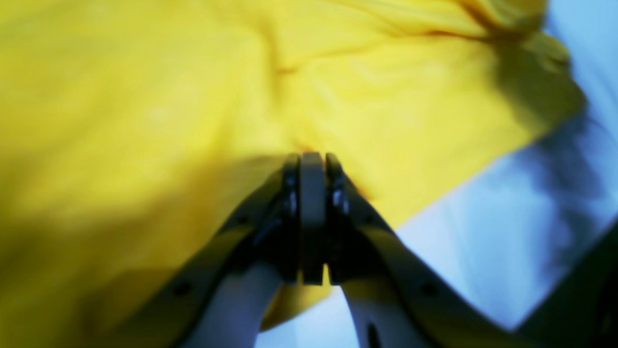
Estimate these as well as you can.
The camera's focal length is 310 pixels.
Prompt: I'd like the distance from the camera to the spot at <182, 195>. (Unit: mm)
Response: About 132 millimeters.

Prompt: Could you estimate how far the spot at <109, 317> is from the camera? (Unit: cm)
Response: About 11.7 centimeters.

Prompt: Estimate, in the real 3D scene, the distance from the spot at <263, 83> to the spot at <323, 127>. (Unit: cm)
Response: About 3.7 centimeters.

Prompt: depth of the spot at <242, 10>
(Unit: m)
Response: About 0.146 meters.

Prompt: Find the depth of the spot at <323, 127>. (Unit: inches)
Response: About 6.3 inches.

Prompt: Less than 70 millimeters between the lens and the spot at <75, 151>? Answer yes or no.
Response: No.

